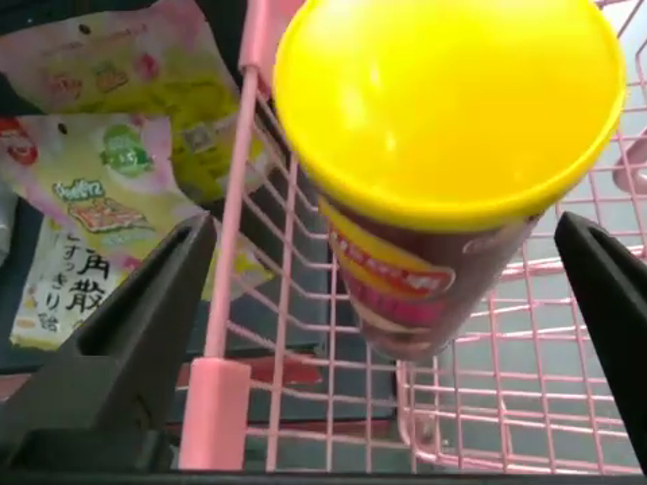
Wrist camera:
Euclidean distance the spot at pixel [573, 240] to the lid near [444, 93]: 0.055 m.
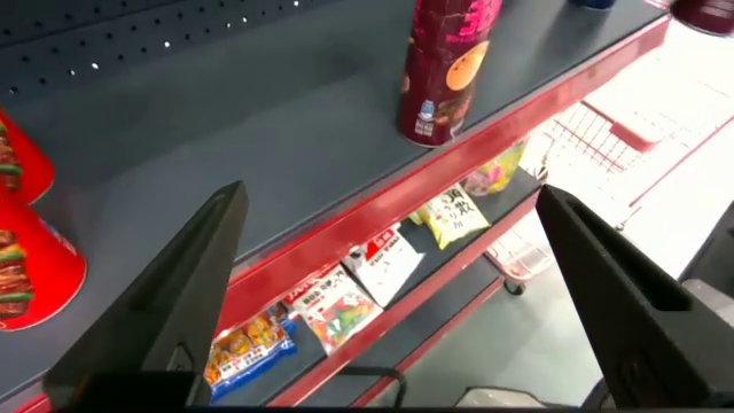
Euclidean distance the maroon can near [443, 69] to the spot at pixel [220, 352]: 0.544 m.
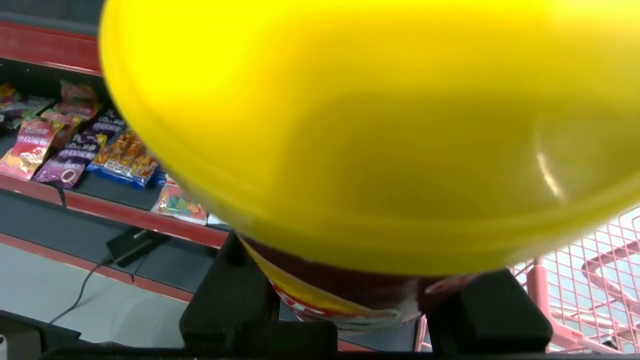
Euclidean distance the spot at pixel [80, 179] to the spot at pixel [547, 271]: 0.922 m.
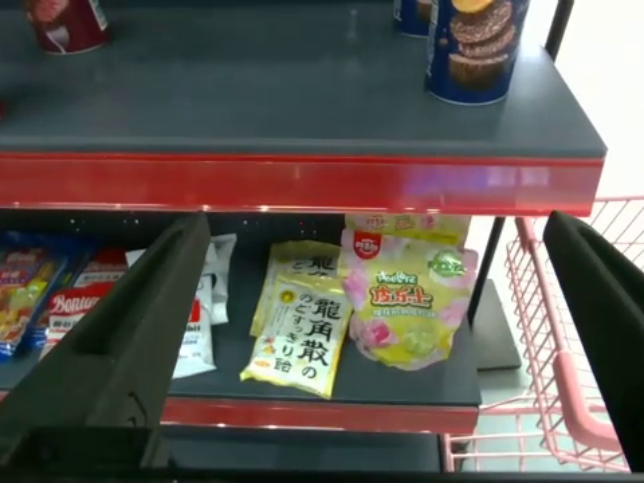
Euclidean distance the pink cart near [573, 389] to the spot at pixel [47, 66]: 0.568 m.
